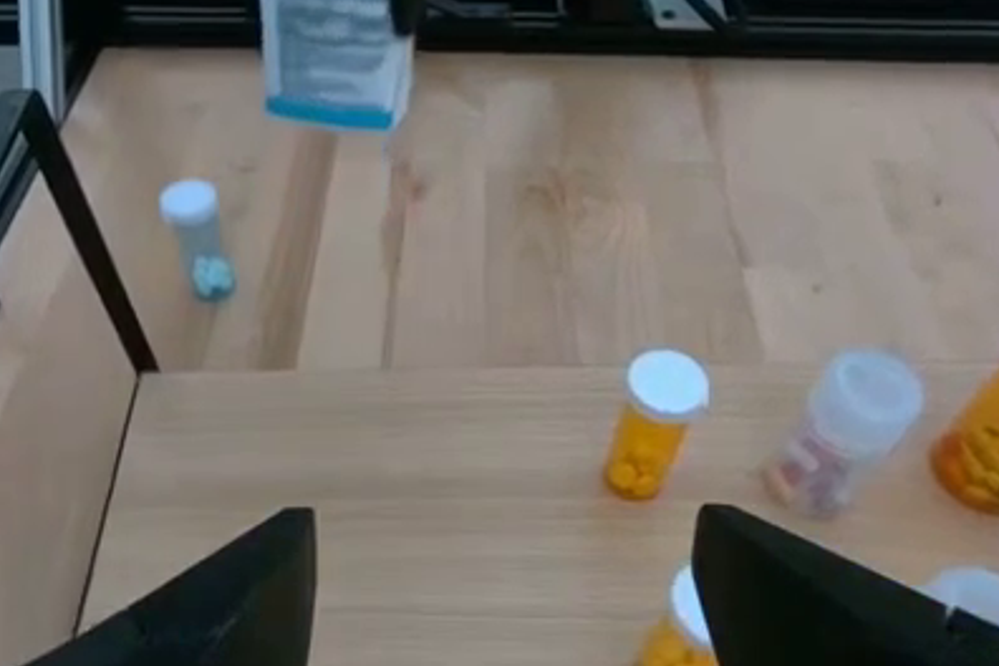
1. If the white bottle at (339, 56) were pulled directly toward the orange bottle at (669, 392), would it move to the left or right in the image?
Right.
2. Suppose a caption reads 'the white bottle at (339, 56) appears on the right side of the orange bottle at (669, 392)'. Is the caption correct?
No.
